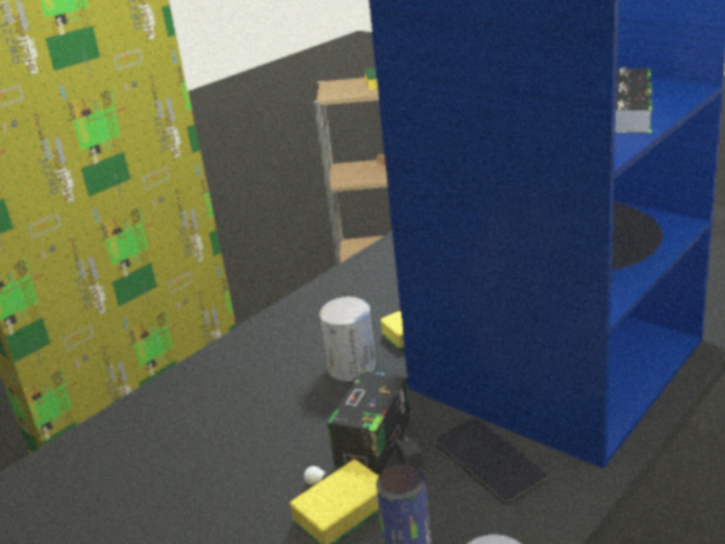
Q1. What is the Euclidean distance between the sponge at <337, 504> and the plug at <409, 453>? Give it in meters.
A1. 0.124 meters

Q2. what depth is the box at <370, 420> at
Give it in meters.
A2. 1.124 meters

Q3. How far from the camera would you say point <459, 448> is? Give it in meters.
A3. 1.155 meters

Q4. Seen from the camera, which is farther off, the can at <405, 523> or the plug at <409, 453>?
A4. the plug

